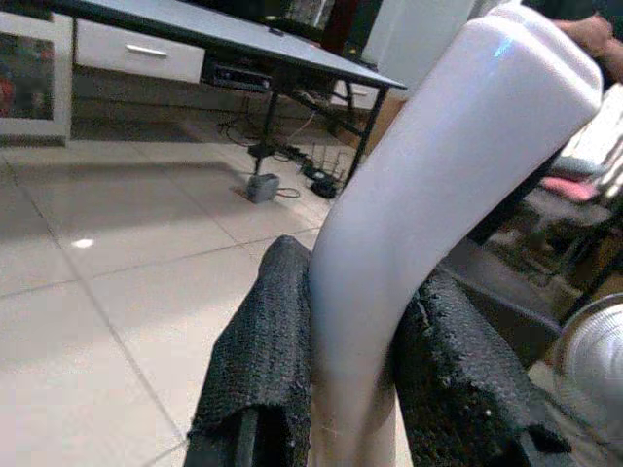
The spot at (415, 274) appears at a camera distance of 3 inches.
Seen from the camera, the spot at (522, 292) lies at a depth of 38 inches.
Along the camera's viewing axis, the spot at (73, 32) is 48 inches out.
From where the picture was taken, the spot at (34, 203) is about 43 inches away.
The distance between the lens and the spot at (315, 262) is 3 inches.
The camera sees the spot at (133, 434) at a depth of 27 inches.
